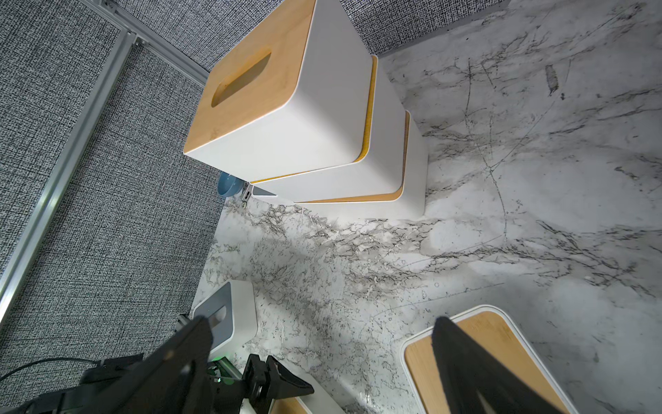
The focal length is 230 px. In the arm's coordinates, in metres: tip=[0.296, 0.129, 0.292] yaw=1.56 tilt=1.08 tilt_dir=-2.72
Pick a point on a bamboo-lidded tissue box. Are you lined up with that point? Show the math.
Bamboo-lidded tissue box: pixel (279, 121)
Going straight down, the gripper lands at: (460, 329)
Error right in the image ≈ -0.046 m
Error up in the image ≈ 0.137 m
Image right, in the arm's axes = (cos(yaw), sin(yaw)) = (cos(1.56), sin(1.56)) = (0.011, 1.000)
Image up, in the arm's axes = (-sin(yaw), cos(yaw)) = (-1.000, 0.011)
Move = error right × image right + error up × image up = -0.046 × (0.011, 1.000) + 0.137 × (-1.000, 0.011) = (-0.138, -0.044) m
Target = tip + move = (0.296, 0.129) + (-0.138, -0.044) = (0.158, 0.085) m
Distance to move = √((-0.138)² + (-0.044)²) = 0.145 m
Lined up (within 0.02 m)? 0.145 ≥ 0.02, so no
